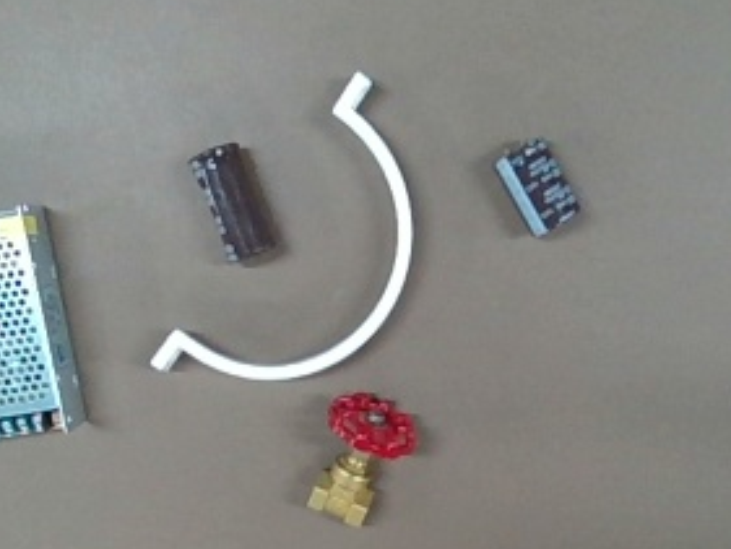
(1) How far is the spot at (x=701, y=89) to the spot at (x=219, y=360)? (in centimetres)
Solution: 30.2 cm
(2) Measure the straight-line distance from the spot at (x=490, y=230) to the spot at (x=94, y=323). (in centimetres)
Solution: 23.5 cm
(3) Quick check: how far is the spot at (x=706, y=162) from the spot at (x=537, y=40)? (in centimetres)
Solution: 11.5 cm
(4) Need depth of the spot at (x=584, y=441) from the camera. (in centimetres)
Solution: 58.4 cm
